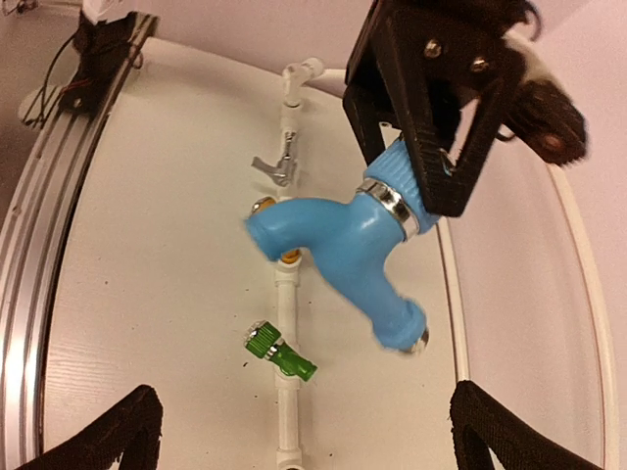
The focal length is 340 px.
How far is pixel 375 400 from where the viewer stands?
19.71 inches

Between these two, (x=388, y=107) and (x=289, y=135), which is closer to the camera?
(x=388, y=107)

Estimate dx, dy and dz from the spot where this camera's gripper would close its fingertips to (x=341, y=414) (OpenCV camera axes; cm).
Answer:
(5.2, 22.2, 37.1)

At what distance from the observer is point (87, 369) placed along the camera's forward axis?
331mm

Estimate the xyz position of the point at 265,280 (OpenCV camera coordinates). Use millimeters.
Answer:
(-61, 66, 496)

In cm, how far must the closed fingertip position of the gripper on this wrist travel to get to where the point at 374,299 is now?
6.4

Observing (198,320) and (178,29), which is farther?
(178,29)

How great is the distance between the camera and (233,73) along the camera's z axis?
0.63 meters

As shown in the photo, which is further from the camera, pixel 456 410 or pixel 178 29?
pixel 178 29

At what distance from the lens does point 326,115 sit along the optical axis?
71.4cm

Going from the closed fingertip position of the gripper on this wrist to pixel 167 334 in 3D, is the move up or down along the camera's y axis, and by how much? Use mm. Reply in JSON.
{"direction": "down", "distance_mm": 76}

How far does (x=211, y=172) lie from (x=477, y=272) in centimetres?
57.2

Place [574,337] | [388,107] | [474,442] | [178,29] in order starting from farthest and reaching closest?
[178,29], [574,337], [388,107], [474,442]

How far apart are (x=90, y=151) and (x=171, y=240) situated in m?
0.20

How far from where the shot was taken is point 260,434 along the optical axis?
0.40m

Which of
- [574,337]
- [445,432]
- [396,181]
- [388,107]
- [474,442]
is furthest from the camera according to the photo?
[445,432]

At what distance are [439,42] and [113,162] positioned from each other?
0.48 meters

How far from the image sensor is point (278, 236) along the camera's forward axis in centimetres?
12.9

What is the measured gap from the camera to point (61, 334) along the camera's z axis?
0.33 metres

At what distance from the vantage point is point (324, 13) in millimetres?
573

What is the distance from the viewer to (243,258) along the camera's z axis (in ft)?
1.62

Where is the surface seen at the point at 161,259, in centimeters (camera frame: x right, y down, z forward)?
(-19.8, 3.3, 43.2)

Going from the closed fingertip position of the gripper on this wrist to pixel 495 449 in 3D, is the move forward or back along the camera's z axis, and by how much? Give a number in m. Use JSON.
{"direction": "back", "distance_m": 0.031}

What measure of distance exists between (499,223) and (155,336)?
2.186 feet

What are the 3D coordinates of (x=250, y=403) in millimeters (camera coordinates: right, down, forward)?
(-75, 227, 413)

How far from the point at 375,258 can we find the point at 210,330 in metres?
0.35

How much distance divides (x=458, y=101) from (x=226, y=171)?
0.44 meters
